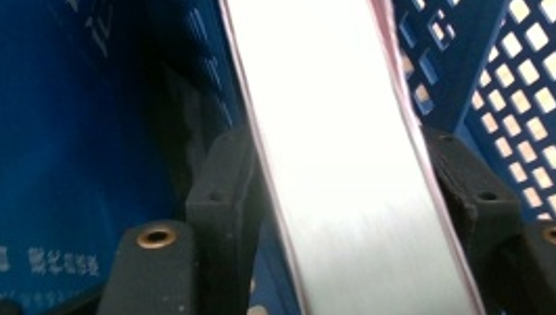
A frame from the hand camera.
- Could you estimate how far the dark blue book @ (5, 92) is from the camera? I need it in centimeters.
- About 9.3 centimeters from the camera.
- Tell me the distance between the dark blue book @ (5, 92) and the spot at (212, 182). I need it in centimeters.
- Close to 4.9 centimeters.
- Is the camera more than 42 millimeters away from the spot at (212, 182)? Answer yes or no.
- yes
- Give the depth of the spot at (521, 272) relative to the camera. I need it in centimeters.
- Its depth is about 6.9 centimeters.
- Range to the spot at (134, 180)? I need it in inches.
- The depth is 6.9 inches.
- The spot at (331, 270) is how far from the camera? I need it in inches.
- Estimated at 2.8 inches.
